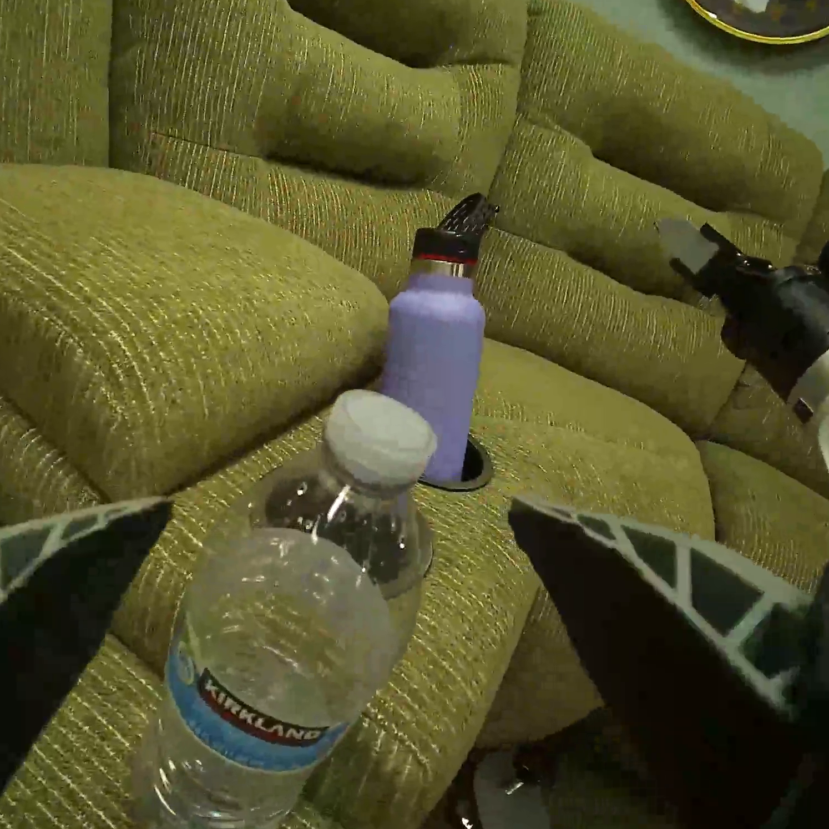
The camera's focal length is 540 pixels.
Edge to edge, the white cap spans 1 inch.
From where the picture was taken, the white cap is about 5 inches away.
